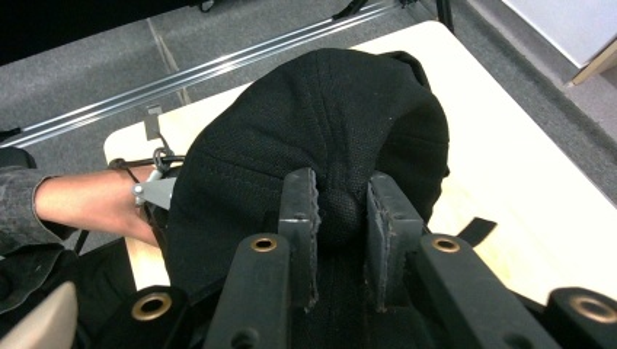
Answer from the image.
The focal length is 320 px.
[request] Judging by depth only, is the surface at <397, 220> nearer to the viewer than the surface at <606, 227>?
[reply] yes
[request] nearer the camera? the surface at <83, 284> or the surface at <166, 278>
[reply] the surface at <166, 278>
[request] Is the surface at <588, 250> or the surface at <352, 269> the nearer one?
[reply] the surface at <352, 269>
[request] Estimate the distance between the camera and the surface at <435, 151>.
[reply] about 6.6 inches
[request] distance from the surface at <606, 227> to the surface at <435, 151>?
[reply] about 16.0 inches
[request] Straight-line distance, the surface at <588, 250> to the surface at <166, 278>?
[reply] about 20.6 inches
[request] need distance the surface at <397, 220> to the surface at <352, 269>
[reply] about 1.5 inches
